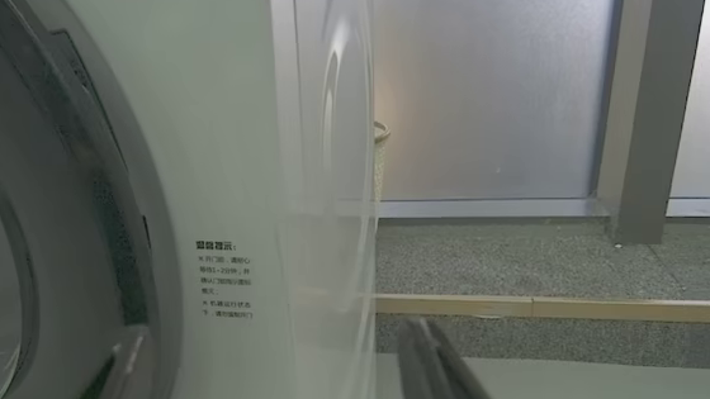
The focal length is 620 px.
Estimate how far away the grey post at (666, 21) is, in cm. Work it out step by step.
Physical size ≈ 13.1 cm
Opposite edges: (617, 16), (700, 25)
Apparent size = √((700 - 617)² + (25 - 16)²) = 83 px
Depth = focal length × physical size / apparent size = 620 × 13.1 / 83 = 97.9 cm
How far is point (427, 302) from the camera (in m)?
1.02
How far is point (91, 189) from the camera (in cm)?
28.3
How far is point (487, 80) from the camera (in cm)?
119.8
